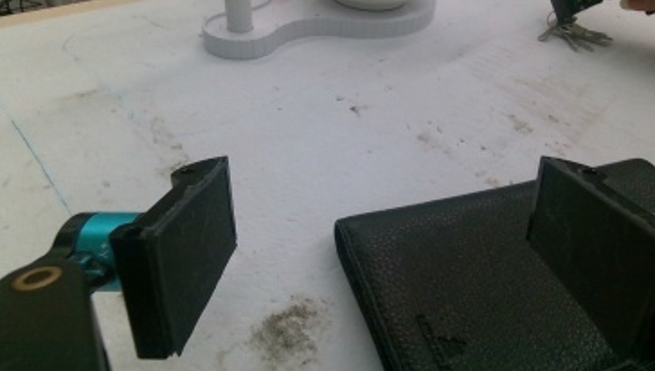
| camera range to pixel (632, 316) | 7.1 cm |
| the wallet at (468, 290) range from camera | 15.1 cm |
| pixel (245, 334) range from camera | 15.0 cm |
| depth to pixel (166, 159) | 21.7 cm |
| pixel (587, 323) camera range | 14.4 cm |
